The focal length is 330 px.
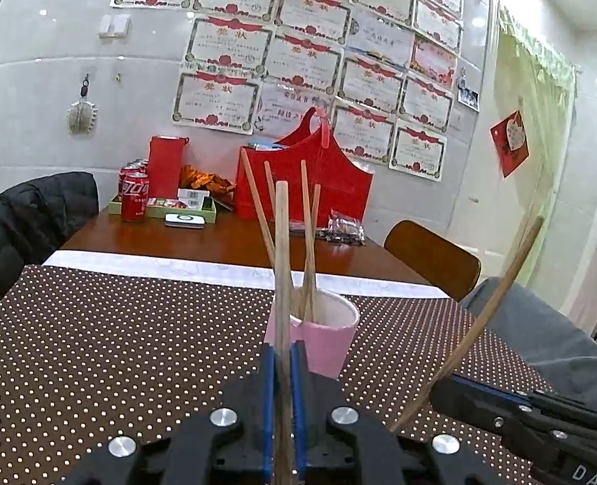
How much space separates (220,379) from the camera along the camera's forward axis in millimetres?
312

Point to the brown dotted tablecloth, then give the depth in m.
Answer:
[90, 340], 0.302 m

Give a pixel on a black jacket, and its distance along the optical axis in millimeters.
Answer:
(16,229), 462 millimeters

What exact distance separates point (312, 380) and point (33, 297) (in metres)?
0.434

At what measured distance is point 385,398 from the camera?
34.2 centimetres

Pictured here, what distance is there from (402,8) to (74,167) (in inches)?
55.00

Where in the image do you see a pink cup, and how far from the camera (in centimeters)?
(321, 337), 25.8 centimeters

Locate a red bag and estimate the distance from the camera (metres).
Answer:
(340, 178), 0.981 metres

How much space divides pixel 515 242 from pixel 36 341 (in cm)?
236.3

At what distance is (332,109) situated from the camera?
1110mm

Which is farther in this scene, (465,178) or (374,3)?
(465,178)

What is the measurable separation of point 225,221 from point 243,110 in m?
0.415

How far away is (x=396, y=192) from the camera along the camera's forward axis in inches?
51.19

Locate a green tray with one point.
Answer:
(169, 210)

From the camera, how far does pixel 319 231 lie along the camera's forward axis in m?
0.957

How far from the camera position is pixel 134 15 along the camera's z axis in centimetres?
80.4

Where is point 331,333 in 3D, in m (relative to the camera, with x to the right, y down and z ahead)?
(0.028, 0.075, 0.260)

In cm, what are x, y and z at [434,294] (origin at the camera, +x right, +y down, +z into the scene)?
(31.8, 11.6, 70.6)

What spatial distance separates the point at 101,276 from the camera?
1.441 feet

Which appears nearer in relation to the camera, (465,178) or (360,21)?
(360,21)

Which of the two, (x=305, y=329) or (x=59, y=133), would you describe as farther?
(x=59, y=133)

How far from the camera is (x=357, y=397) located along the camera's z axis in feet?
1.100

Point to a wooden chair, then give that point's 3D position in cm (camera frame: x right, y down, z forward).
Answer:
(434, 254), at (43.6, 3.3, 98.1)
